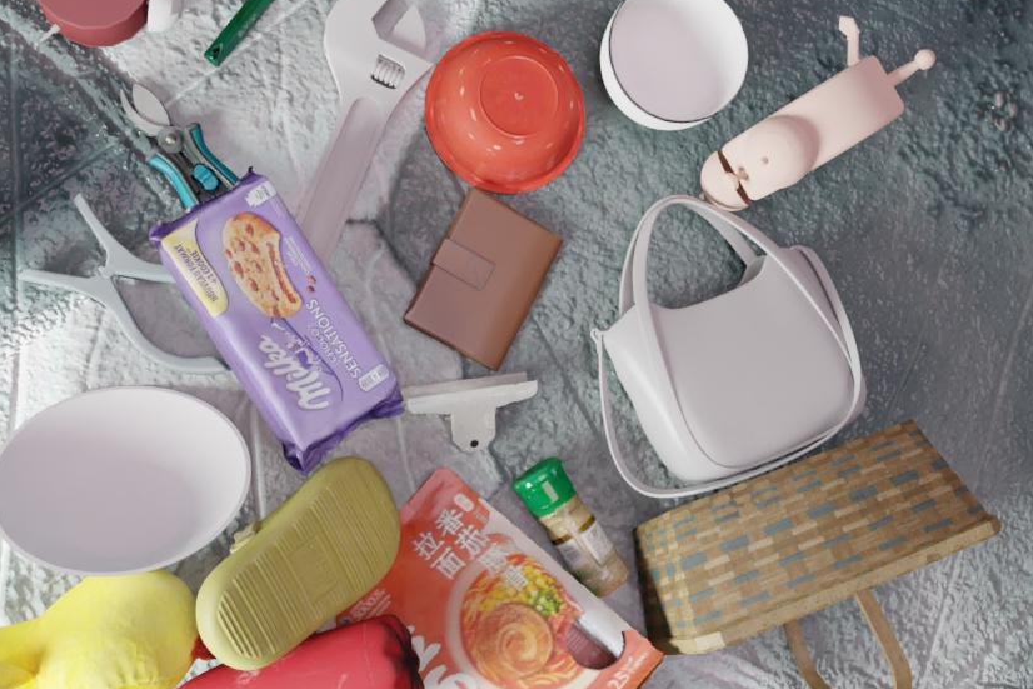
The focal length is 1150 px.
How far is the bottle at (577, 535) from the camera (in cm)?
88.3
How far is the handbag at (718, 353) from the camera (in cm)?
88.8
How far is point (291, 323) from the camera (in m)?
0.79
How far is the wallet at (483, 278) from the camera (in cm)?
89.2
